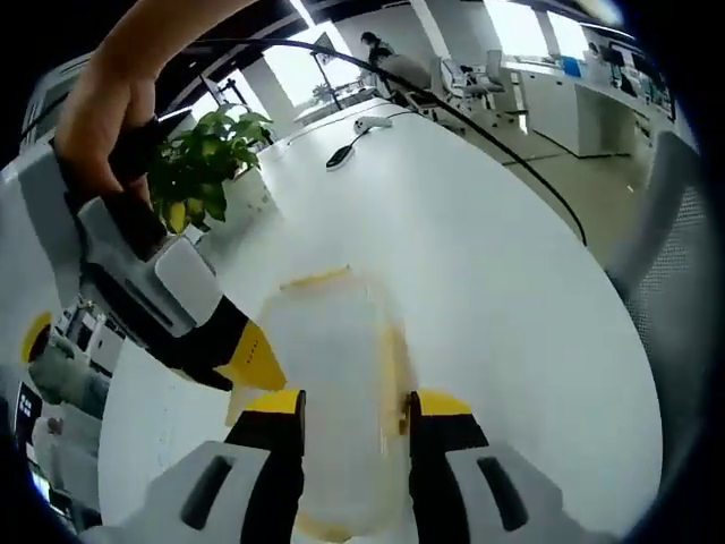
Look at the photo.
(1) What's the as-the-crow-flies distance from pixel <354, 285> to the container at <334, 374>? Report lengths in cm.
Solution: Approximately 10.3 centimeters.
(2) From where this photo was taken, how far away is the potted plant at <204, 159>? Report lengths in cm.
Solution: Approximately 36.9 centimeters.
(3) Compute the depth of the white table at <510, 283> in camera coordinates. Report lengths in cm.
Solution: Approximately 19.1 centimeters.
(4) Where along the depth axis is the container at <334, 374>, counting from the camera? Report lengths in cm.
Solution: Approximately 20.8 centimeters.
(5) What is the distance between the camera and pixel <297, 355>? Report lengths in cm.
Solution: Approximately 23.7 centimeters.
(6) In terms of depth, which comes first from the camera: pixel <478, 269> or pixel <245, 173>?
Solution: Pixel <478, 269>.
